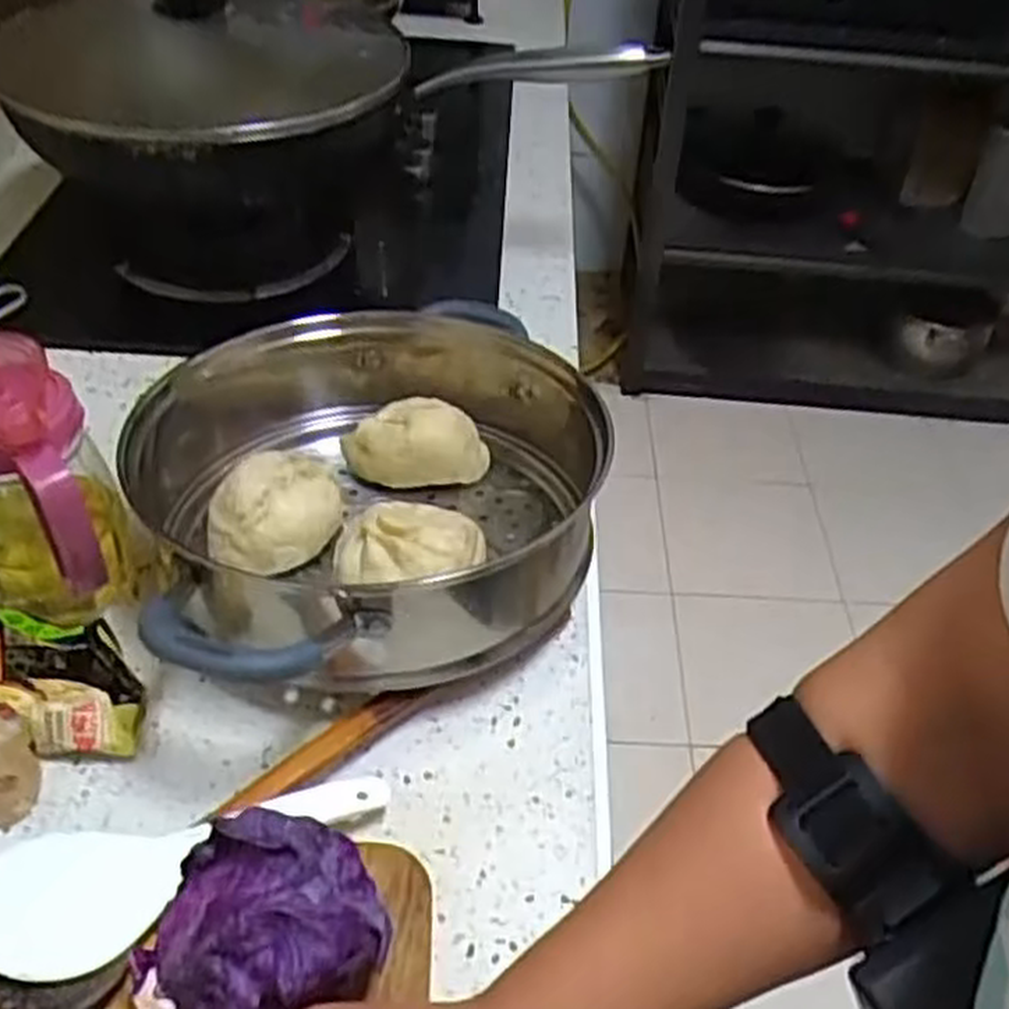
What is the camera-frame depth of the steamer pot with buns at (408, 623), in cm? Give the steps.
Edge pixels: (116, 465), (611, 465)
Actual size across the line of sight ≈ 31.3 cm
Size in pixels = 611 − 116 = 495 px
Focal length ≈ 980 px
Distance from the camera = focal length × actual size ÷ size in pixels = 980 × 31.3 ÷ 495 = 62.0 cm
